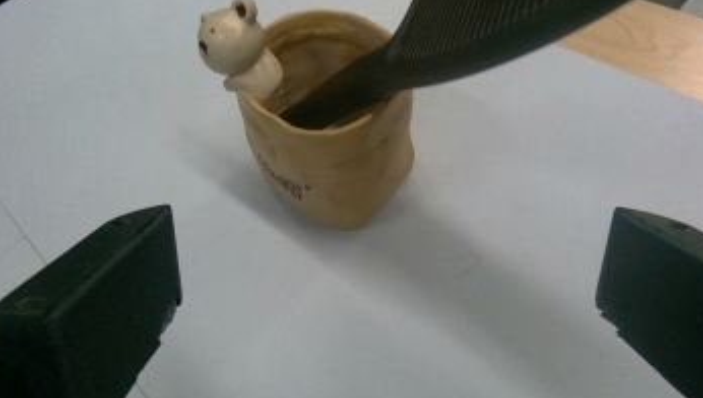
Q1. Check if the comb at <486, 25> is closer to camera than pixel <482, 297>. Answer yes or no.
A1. Yes

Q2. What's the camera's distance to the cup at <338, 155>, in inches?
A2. Approx. 6.8 inches

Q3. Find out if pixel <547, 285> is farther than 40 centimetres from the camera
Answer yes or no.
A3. No

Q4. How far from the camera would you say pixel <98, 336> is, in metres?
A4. Approx. 0.066 metres

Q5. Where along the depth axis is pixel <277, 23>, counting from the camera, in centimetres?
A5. Approx. 19.9 centimetres

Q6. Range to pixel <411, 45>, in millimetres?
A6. Approx. 140 millimetres

